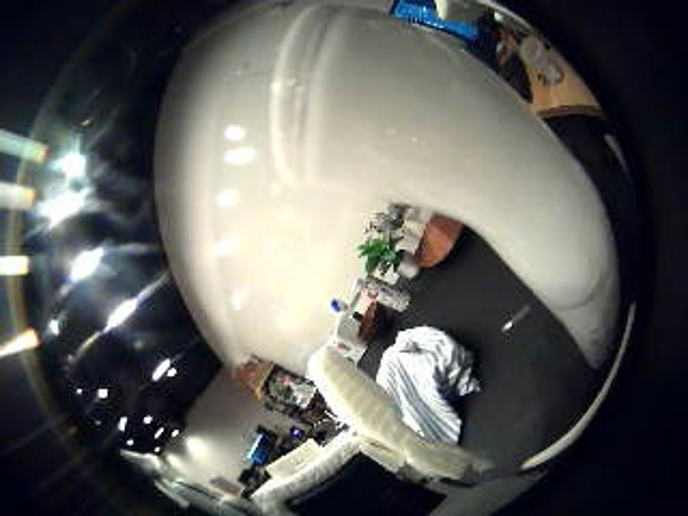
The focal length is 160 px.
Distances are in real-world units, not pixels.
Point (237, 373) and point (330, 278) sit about 2.349 m from each other.
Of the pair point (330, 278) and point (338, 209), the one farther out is point (330, 278).
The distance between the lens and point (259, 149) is 0.772 m.
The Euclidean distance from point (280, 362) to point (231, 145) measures 2.503 m.
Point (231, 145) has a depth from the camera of 0.801 m.
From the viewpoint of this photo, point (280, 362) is 1.939 m away.
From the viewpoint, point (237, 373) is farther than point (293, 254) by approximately 0.791 m.
